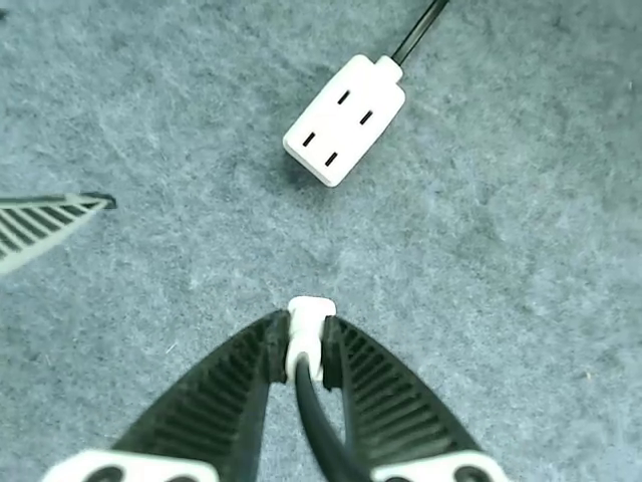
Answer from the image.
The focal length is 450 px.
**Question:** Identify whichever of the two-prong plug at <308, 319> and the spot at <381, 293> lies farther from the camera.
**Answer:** the spot at <381, 293>

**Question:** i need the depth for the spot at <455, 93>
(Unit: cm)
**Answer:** 20.3 centimeters

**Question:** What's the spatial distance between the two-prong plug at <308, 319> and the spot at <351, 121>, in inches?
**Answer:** 3.5 inches

